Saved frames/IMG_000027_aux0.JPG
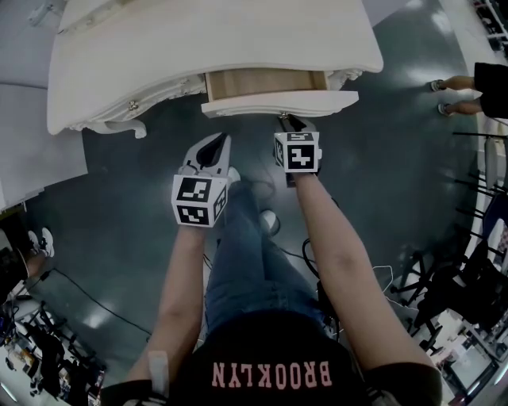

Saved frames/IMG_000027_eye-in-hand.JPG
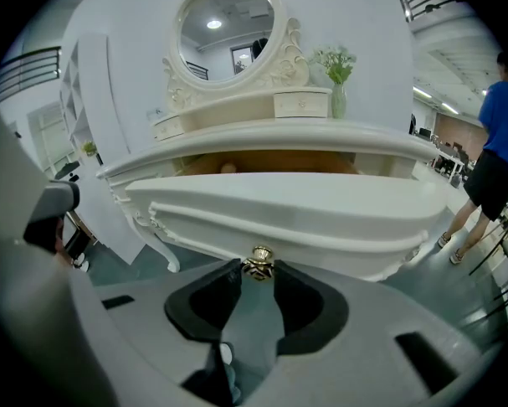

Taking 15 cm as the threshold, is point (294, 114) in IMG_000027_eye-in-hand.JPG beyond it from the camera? yes
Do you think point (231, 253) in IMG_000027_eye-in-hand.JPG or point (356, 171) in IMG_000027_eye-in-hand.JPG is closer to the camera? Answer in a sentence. Point (231, 253) in IMG_000027_eye-in-hand.JPG sits closer.
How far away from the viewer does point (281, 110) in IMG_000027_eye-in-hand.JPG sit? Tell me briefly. Approximately 34.1 cm.
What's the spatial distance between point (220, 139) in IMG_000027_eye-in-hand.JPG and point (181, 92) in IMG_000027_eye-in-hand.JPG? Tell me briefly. Roughly 58.0 cm in a straight line.
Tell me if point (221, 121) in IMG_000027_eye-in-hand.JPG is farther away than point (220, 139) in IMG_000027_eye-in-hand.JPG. yes
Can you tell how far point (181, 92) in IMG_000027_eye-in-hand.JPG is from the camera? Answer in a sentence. The depth is 42.1 cm.
